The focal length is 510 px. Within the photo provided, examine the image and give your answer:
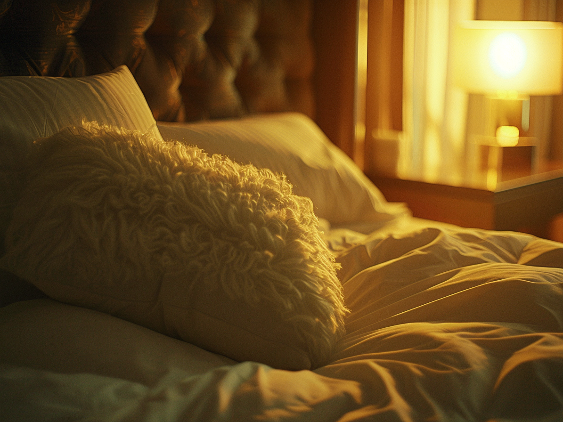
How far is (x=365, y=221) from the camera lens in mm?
1388

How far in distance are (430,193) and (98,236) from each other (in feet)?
4.48

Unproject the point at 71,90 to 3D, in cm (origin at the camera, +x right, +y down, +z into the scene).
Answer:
(-35, -20, 85)

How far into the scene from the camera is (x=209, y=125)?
125 centimetres

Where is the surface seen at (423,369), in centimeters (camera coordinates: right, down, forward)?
(15, 17, 53)

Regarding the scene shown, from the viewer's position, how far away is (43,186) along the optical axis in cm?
64

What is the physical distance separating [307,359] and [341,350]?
0.08m

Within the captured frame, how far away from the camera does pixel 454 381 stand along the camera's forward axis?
50 cm

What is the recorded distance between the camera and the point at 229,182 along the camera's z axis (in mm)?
663

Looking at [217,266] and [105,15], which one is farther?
[105,15]

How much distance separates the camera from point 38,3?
1.03 m

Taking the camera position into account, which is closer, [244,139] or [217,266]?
[217,266]

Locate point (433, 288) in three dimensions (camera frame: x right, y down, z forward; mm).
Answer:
(224, 114, 748)

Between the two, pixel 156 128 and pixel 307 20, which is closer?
pixel 156 128

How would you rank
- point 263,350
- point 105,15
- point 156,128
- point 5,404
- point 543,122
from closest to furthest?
point 5,404 < point 263,350 < point 156,128 < point 105,15 < point 543,122

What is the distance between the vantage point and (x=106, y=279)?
0.61 m

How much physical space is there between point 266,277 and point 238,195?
0.12 m

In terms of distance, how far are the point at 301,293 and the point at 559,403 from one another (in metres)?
0.28

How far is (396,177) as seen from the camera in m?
1.85

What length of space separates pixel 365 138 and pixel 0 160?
153 cm

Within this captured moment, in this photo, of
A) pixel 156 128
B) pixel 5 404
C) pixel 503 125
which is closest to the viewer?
pixel 5 404

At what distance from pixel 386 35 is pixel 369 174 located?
612 millimetres

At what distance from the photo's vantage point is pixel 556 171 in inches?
73.4
